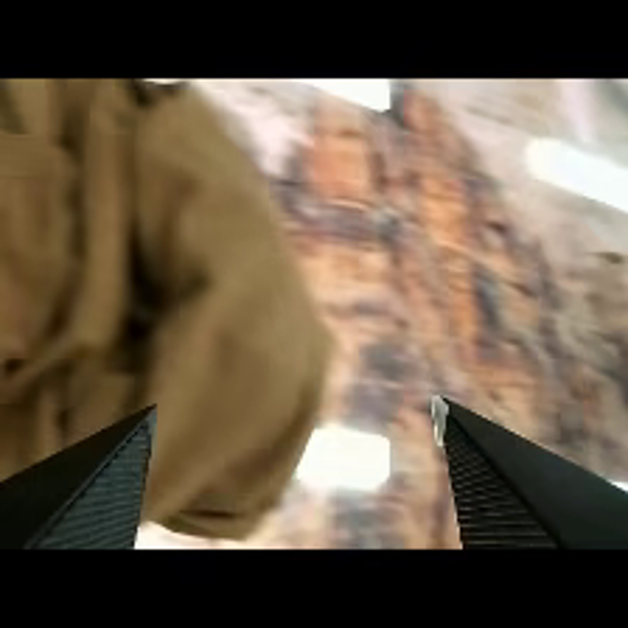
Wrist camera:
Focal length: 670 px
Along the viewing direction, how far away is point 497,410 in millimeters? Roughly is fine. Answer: 482
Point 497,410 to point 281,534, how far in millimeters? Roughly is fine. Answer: 193
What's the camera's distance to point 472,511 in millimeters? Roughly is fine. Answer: 112
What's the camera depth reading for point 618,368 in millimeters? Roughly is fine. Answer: 555
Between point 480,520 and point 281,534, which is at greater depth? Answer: point 281,534
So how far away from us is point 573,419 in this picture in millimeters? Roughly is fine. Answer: 514
